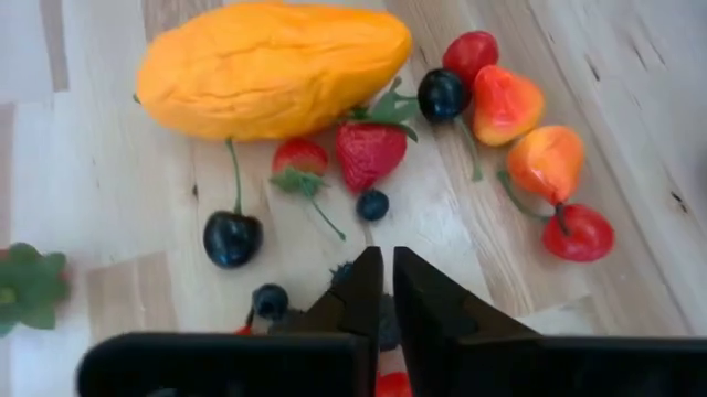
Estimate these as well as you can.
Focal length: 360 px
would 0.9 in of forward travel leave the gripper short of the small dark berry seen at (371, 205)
yes
